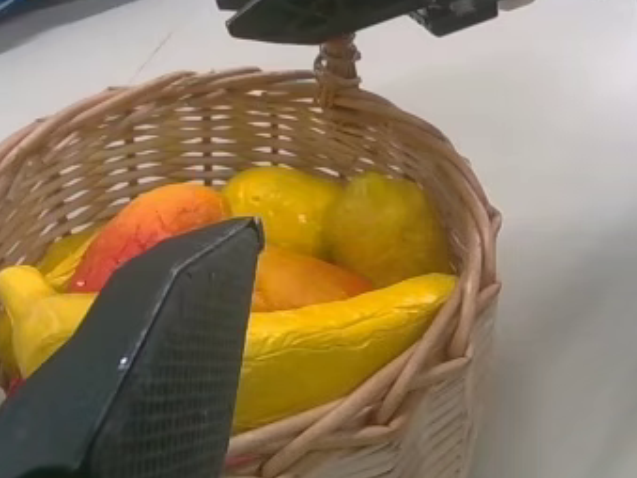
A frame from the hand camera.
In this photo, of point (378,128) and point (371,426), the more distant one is point (378,128).
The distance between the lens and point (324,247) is 29cm.
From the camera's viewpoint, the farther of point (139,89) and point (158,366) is point (139,89).
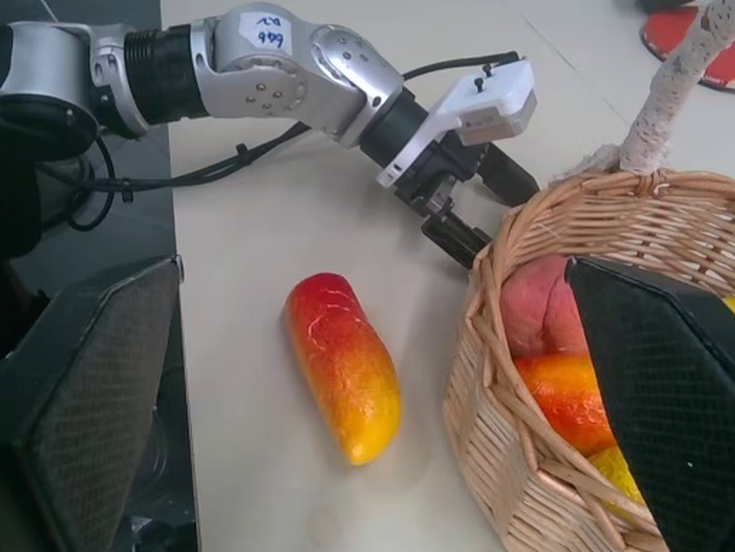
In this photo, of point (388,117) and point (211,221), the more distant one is point (211,221).
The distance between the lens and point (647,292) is 8cm.
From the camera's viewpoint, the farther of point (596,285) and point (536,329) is point (536,329).
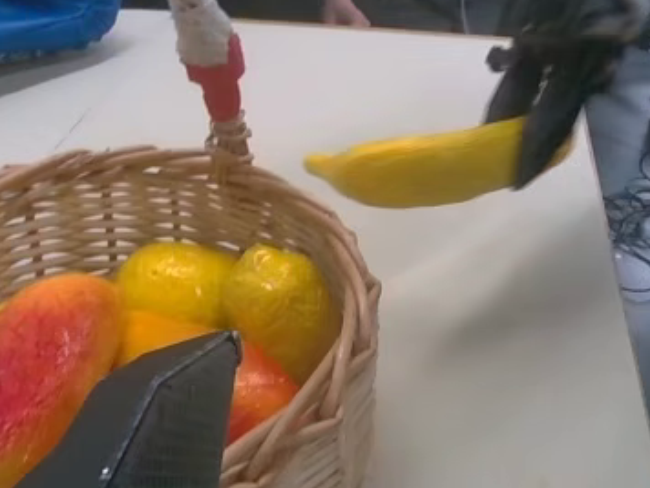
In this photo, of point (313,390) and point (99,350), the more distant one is point (99,350).
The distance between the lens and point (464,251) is 42cm.
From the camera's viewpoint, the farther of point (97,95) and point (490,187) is point (97,95).
